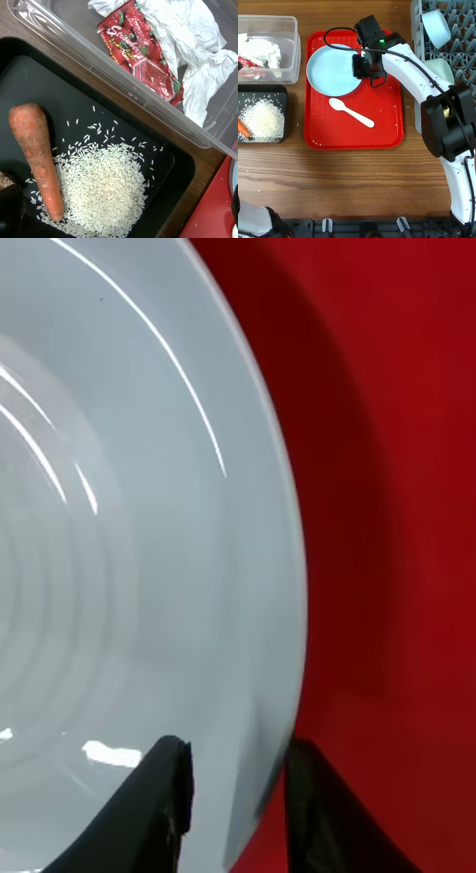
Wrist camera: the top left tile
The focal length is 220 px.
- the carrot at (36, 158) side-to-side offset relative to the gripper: 0.103 metres left.
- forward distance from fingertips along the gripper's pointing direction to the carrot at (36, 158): 0.123 metres.
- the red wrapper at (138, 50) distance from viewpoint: 0.259 metres.
